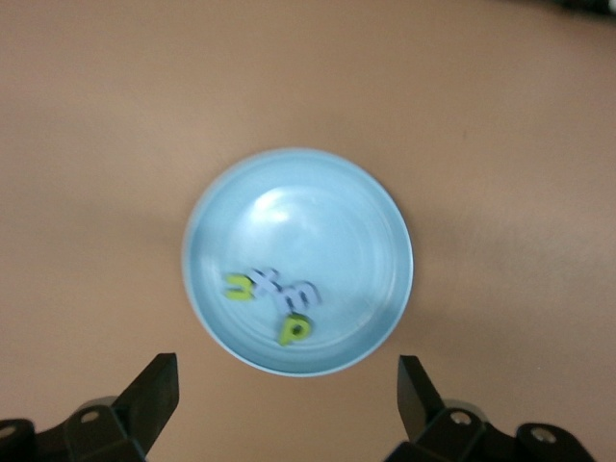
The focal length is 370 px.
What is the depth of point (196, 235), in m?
0.330
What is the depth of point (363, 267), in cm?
34.0
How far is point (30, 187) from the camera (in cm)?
35.8
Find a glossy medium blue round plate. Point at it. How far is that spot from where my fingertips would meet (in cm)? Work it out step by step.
Where the fingertips would meet: pixel (287, 376), depth ≈ 16.4 cm
Glossy medium blue round plate: pixel (295, 260), depth ≈ 34.4 cm
Forward = object depth - fingertip depth = 34.4 - 16.4 = 18.0 cm
Right of the fingertips ≈ -0.4 cm
Down from the fingertips ≈ -3.9 cm
Distance = √(forward² + right² + down²) = √(18.0² + (-0.4)² + (-3.9)²) = 18.4 cm
